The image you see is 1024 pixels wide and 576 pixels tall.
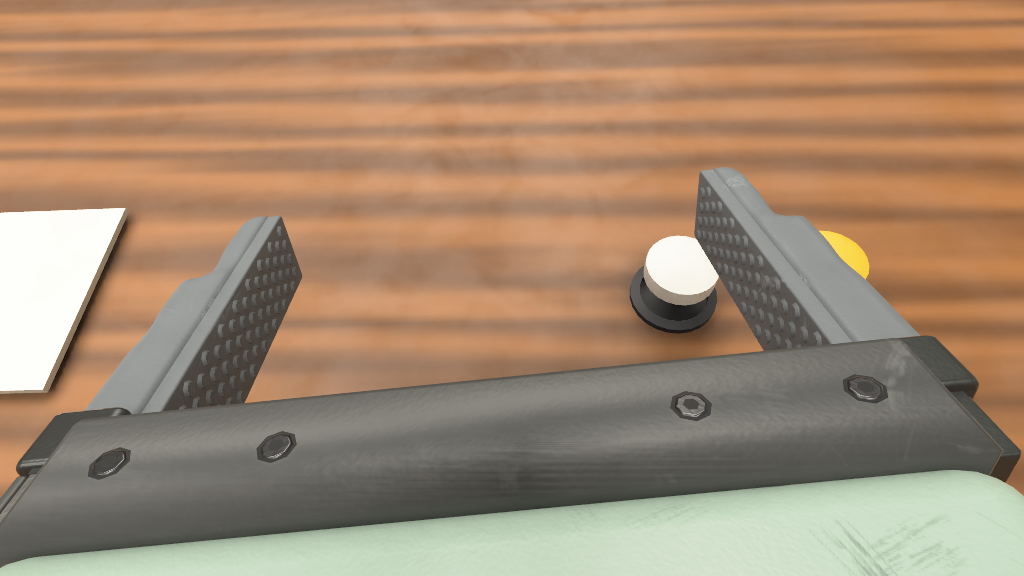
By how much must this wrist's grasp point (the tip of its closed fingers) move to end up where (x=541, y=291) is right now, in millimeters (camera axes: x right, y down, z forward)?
(19, 19, 109)

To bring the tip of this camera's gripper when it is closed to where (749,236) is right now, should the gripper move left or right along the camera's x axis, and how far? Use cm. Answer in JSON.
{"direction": "right", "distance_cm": 5.6}

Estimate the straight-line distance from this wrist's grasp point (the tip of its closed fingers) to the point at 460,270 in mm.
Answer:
119

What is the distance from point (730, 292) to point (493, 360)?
132 mm

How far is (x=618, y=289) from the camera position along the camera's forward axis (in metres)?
0.270

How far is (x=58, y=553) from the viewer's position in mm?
65

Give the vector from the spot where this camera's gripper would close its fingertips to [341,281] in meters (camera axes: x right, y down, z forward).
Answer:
(-0.075, 0.014, 0.117)

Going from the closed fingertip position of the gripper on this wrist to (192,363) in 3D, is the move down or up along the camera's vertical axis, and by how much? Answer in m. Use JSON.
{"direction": "down", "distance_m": 0.031}

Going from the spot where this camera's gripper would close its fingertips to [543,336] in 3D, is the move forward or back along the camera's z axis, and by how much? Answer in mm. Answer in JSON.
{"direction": "forward", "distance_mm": 96}

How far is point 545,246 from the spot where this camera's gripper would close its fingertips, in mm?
125

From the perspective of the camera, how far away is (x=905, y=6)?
375 mm

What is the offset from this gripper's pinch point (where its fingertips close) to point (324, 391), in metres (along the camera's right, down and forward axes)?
(-0.074, 0.061, 0.087)

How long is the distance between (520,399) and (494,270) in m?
0.206

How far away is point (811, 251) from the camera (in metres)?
0.118

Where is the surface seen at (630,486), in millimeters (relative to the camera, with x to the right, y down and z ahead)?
(13, 21, 63)

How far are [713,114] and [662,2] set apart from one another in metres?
0.110

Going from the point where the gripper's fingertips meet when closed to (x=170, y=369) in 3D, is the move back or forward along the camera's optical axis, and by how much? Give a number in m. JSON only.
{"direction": "back", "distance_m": 0.055}

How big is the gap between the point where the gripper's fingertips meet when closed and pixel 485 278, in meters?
0.115

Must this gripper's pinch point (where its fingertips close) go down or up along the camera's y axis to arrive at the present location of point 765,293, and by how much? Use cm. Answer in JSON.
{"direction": "down", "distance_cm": 1.8}

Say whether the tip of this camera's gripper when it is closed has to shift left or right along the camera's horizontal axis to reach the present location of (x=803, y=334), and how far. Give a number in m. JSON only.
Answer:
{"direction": "right", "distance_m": 0.057}
